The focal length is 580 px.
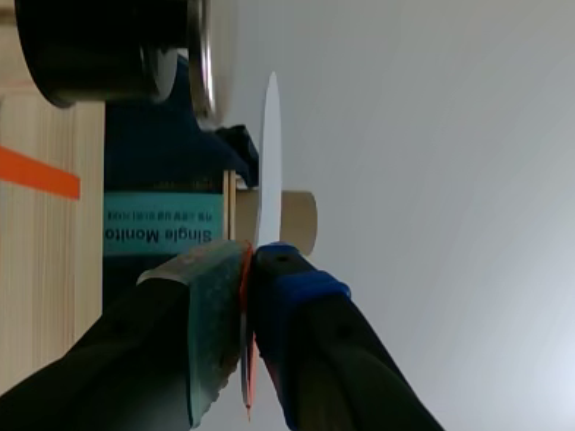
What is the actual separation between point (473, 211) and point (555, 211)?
168 mm

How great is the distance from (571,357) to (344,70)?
105.4 centimetres

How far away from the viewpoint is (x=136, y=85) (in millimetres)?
128

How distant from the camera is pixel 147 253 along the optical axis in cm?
59.9

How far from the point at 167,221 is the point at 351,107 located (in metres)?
0.50

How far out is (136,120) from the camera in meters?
0.59

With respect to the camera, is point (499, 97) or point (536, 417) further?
point (536, 417)

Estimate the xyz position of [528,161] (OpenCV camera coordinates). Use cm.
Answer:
(45.6, -10.2, 107.3)

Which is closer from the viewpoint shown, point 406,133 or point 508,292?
point 406,133

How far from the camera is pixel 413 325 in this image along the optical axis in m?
1.43

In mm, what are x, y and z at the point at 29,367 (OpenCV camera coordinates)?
(-172, 102, 379)

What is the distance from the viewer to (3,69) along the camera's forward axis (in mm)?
127

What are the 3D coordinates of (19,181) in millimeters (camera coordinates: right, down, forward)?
(-170, -21, 369)

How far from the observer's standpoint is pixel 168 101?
629 mm

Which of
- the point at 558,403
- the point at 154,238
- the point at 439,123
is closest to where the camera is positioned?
the point at 154,238

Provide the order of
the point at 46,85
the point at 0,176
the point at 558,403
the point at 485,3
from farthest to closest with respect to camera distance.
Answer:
the point at 558,403 → the point at 485,3 → the point at 0,176 → the point at 46,85

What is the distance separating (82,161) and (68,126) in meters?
0.04

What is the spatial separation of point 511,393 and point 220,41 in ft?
5.70

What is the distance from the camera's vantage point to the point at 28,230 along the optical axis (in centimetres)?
38.2

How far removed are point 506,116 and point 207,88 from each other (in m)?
0.99

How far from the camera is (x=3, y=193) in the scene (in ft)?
1.14

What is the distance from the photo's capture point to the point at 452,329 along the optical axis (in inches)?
56.40
